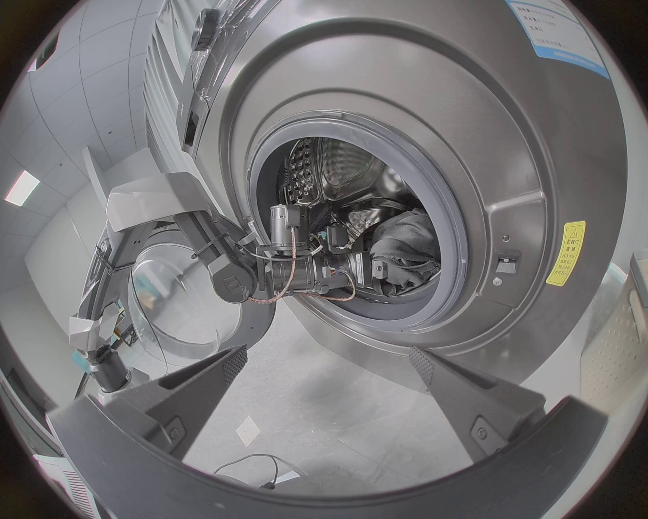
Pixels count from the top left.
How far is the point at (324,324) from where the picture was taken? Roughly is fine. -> 444 mm
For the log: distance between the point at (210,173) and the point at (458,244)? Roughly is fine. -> 422 mm
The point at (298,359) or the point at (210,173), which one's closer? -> the point at (210,173)
